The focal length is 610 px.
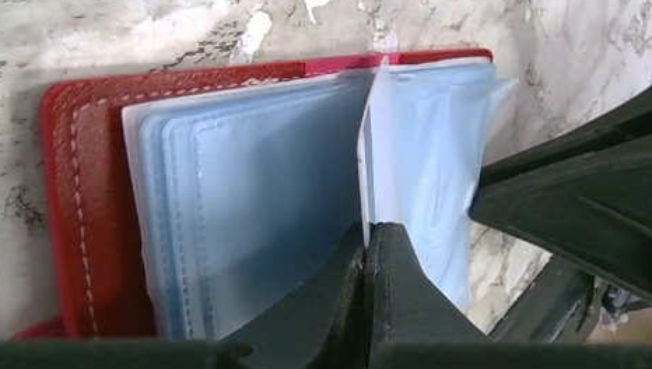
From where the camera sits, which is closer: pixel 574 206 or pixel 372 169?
pixel 372 169

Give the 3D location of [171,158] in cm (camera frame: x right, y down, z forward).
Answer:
(-2.8, -0.5, 11.6)

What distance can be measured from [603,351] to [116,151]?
0.097 m

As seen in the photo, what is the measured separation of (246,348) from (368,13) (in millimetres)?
110

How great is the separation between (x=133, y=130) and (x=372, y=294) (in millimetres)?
51

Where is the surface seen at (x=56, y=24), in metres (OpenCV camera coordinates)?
(-0.043, -0.026, 0.102)

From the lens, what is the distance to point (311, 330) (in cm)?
8.3

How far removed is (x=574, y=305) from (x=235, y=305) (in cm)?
33.9

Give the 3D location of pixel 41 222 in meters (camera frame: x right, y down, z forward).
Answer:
(-0.047, 0.006, 0.109)

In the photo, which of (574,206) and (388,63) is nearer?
(388,63)

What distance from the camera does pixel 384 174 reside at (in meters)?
0.166

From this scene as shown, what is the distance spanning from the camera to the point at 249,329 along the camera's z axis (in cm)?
8.5

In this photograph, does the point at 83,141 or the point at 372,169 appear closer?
the point at 83,141

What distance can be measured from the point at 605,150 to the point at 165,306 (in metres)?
0.153

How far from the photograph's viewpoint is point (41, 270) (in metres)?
0.111

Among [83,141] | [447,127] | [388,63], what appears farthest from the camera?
[447,127]

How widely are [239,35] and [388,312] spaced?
0.232 ft

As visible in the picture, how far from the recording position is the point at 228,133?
0.413 ft

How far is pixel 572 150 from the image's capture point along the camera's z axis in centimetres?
21.3

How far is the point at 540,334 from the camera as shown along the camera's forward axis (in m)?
0.368

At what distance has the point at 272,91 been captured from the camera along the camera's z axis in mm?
136

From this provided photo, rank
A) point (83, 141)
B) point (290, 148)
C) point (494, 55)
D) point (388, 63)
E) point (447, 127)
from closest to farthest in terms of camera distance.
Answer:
point (83, 141)
point (290, 148)
point (388, 63)
point (447, 127)
point (494, 55)

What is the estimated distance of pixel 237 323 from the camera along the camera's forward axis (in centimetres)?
13.7
